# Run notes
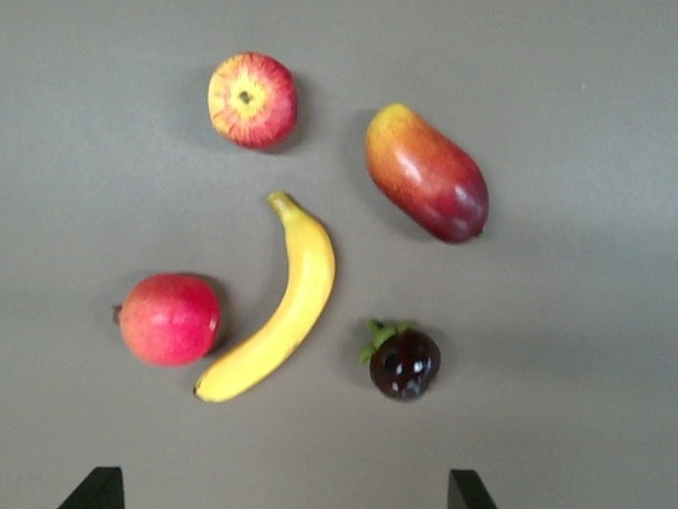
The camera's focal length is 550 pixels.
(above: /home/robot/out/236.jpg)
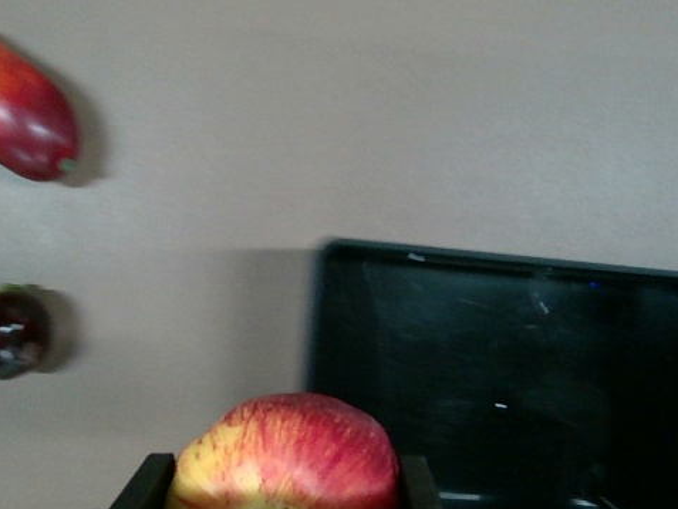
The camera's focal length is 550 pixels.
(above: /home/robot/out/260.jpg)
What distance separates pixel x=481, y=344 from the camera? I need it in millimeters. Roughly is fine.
416
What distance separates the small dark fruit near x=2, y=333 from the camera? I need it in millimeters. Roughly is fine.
343
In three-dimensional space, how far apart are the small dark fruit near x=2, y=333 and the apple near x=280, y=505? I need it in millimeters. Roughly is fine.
294
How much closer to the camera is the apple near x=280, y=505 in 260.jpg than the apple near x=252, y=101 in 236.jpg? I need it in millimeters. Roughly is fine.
278
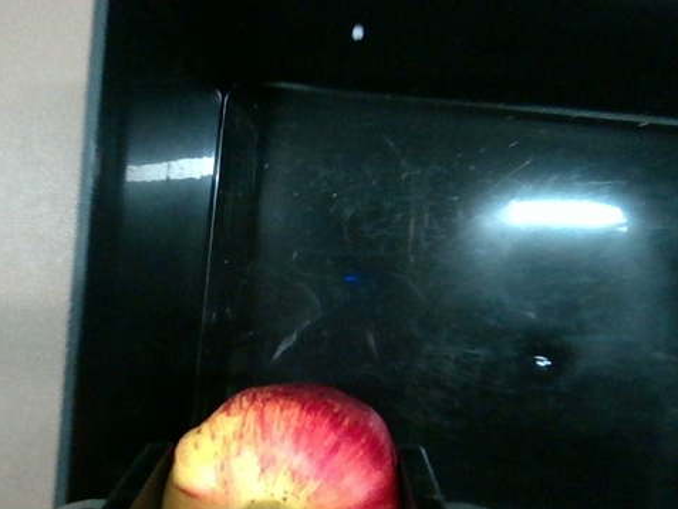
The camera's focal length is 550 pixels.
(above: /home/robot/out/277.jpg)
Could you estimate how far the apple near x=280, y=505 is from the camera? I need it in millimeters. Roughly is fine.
128
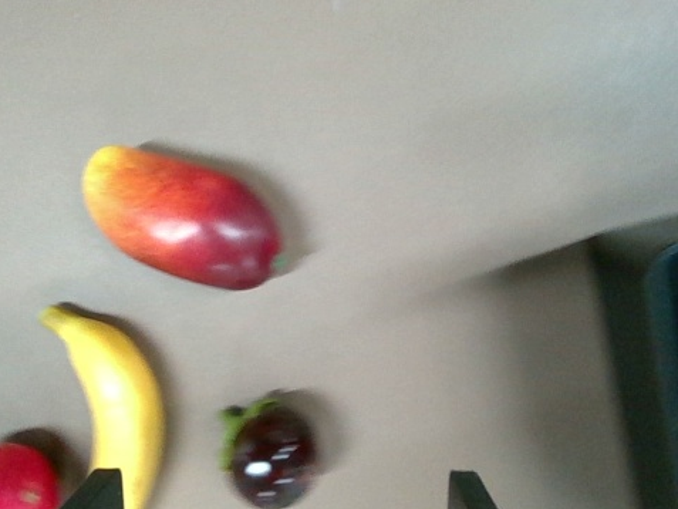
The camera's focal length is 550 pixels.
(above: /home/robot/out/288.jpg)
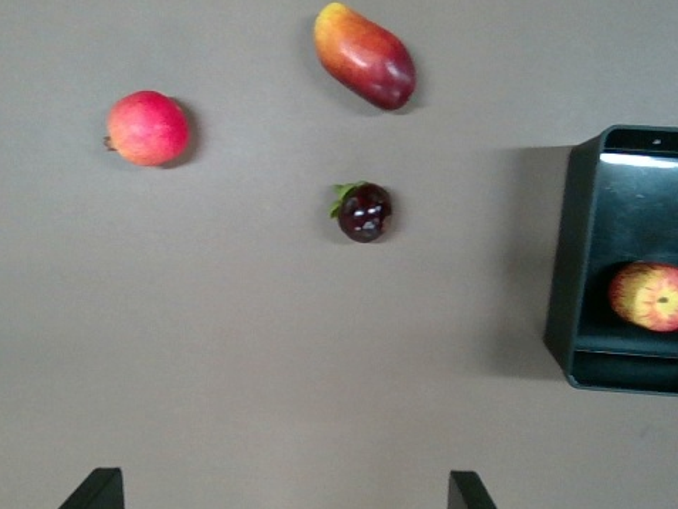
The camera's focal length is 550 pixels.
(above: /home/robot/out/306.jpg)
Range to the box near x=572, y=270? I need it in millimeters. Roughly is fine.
541
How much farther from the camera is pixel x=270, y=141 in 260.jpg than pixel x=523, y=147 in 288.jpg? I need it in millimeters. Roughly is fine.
80
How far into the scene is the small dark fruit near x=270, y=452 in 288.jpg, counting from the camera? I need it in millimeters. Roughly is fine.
310
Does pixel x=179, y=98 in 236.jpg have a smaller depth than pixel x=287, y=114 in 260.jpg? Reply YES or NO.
NO
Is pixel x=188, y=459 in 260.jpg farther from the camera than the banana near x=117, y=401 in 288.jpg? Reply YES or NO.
NO
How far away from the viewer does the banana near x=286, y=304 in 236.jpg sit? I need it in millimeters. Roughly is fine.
453
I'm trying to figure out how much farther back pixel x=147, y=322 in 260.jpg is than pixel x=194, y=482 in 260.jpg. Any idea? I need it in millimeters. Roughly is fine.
263
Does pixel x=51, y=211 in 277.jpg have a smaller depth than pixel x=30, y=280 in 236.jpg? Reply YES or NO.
YES
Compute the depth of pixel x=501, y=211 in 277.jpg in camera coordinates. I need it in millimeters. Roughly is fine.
238
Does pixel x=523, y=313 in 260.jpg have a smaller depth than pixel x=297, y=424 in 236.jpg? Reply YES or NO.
YES
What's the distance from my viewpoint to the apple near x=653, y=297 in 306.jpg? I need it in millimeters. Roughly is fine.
540
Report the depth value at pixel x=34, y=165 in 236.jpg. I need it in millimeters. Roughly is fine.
475
